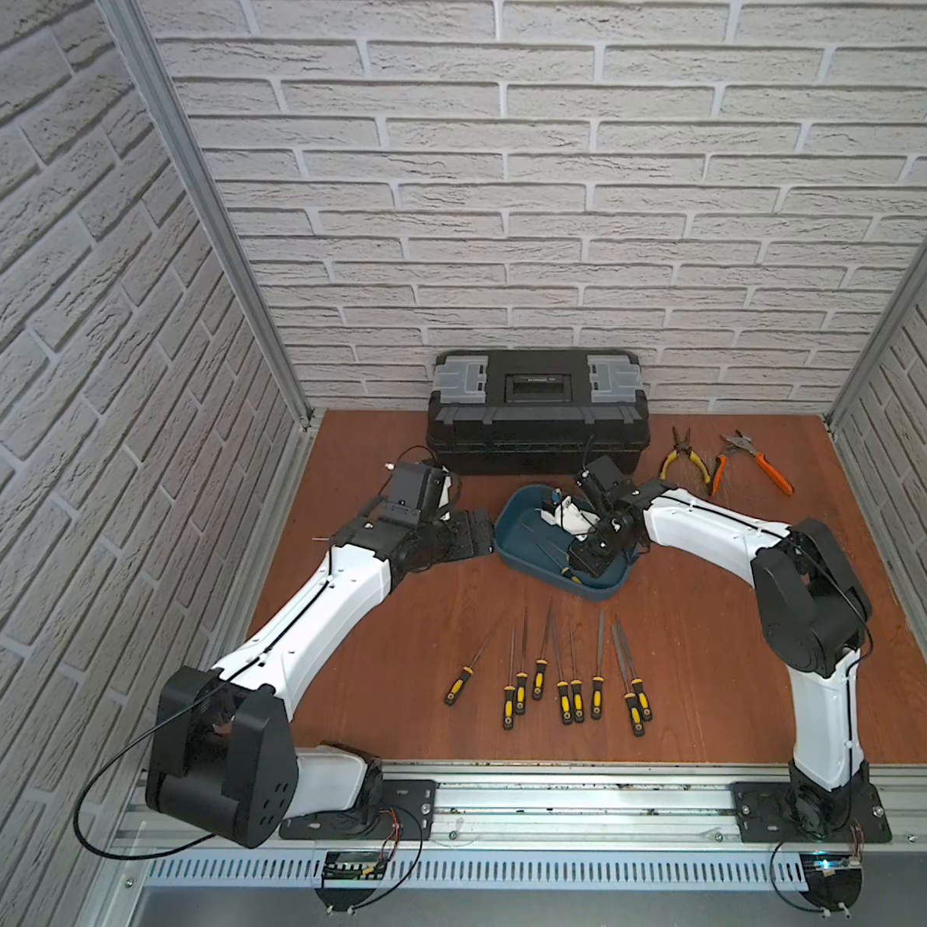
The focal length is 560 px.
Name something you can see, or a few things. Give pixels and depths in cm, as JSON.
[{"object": "file tool one", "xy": [453, 696], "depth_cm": 84.6}, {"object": "aluminium base rail", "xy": [480, 808], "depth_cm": 76.8}, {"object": "file tool six", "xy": [576, 714], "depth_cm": 82.4}, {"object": "file tool three", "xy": [521, 677], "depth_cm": 86.2}, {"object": "file tool two", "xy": [510, 691], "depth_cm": 85.2}, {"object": "file tool four", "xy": [542, 662], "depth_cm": 88.0}]
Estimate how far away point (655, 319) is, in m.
1.090
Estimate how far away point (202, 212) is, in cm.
89.0
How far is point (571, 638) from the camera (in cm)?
91.1
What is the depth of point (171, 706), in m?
0.417
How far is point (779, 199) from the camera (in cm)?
90.5
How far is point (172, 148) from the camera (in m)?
0.817
